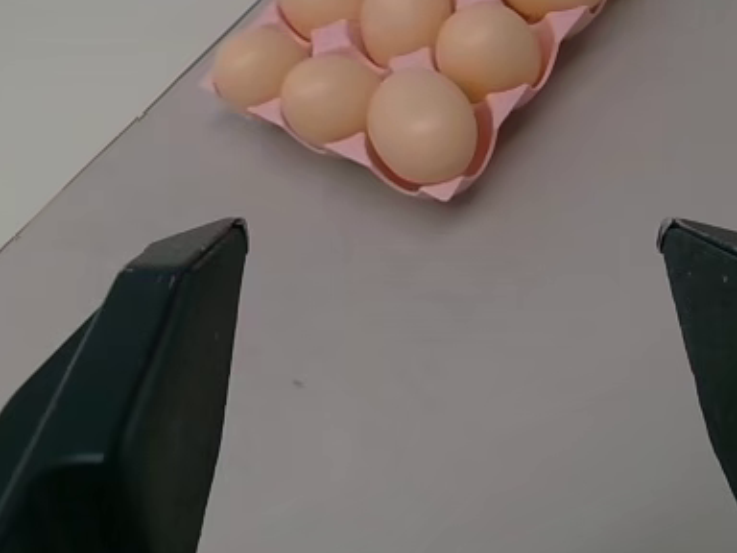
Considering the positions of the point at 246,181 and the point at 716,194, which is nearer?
the point at 716,194

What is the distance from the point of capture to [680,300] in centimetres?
10.2

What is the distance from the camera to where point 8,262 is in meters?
0.339

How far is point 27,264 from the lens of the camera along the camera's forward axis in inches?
13.22

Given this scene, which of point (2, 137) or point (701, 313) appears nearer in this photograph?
point (701, 313)

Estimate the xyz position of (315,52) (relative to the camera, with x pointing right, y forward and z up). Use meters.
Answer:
(-0.023, 0.316, 0.096)

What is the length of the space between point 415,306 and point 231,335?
0.185 meters

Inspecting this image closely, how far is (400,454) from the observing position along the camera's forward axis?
249mm

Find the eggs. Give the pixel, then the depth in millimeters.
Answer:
[425, 125], 274 millimeters

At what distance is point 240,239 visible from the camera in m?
0.099

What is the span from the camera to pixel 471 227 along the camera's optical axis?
0.955 feet

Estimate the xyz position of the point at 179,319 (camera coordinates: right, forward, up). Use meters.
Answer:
(-0.018, 0.073, -0.004)

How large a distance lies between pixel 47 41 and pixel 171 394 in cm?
40.5

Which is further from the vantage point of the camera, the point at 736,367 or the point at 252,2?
the point at 252,2

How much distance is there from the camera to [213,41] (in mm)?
380

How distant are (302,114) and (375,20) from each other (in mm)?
52

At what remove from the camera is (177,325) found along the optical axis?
7.2cm
